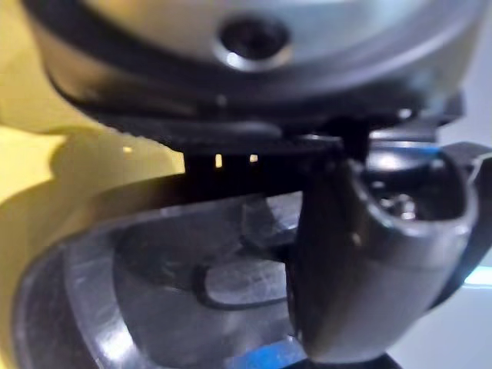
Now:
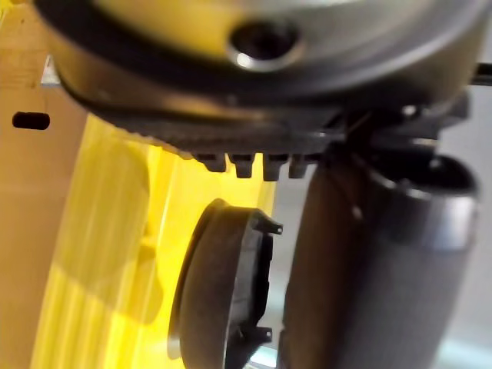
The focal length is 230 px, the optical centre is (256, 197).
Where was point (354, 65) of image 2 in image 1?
moved
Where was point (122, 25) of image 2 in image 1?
on the gripper
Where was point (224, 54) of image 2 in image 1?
moved
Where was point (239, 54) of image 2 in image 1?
moved
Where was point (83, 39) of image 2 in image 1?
on the gripper
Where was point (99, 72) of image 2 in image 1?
on the gripper
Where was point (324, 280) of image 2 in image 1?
on the gripper
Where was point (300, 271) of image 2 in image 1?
on the gripper
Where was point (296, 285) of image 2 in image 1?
on the gripper
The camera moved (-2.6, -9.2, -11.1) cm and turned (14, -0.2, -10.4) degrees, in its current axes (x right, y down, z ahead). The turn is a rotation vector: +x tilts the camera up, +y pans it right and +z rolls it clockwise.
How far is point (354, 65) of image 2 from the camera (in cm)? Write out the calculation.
In image 1: it moved, so can't triangulate
Depth ≈ 4.0 cm
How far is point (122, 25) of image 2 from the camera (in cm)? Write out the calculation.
In image 1: it moves with the camera, so can't triangulate
Depth ≈ 4.0 cm
